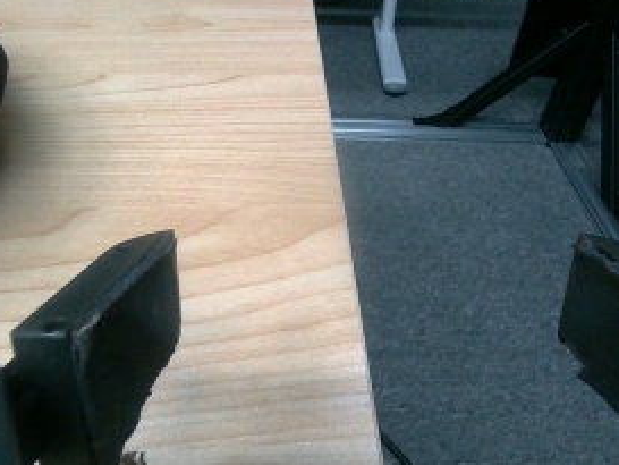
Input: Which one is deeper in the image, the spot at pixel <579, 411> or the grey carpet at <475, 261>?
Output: the grey carpet at <475, 261>
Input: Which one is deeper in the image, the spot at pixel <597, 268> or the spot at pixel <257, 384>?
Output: the spot at pixel <257, 384>
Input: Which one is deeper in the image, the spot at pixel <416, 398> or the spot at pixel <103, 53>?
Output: the spot at pixel <416, 398>
